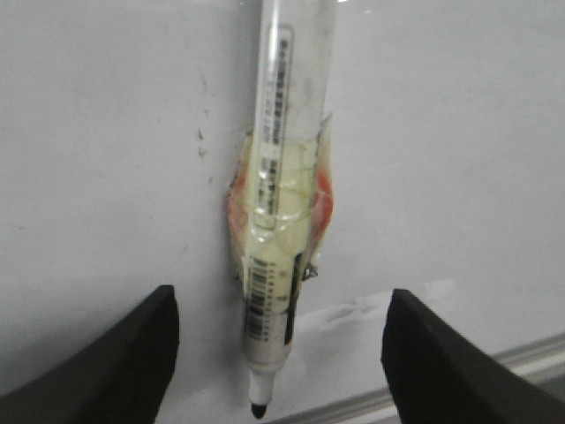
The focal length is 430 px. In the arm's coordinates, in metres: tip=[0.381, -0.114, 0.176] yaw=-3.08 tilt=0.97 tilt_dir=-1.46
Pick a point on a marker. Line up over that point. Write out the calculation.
Marker: at (279, 209)
Spot straight below the gripper: (281, 318)
Error right in the image ≈ 0.000 m
Error up in the image ≈ 0.016 m
Image right, in the arm's axes = (cos(yaw), sin(yaw)) = (cos(-3.08), sin(-3.08)) = (-0.998, -0.062)
Image up, in the arm's axes = (-sin(yaw), cos(yaw)) = (0.062, -0.998)
Move = error right · image right + error up · image up = 0.000 · (-0.998, -0.062) + 0.016 · (0.062, -0.998) = (0.001, -0.016) m
Goal = tip + move = (0.381, -0.114) + (0.001, -0.016) = (0.382, -0.130) m
Distance to move = √(0.001² + (-0.016)²) = 0.016 m
Lined up already (within 0.02 m)? 0.016 < 0.02, so yes
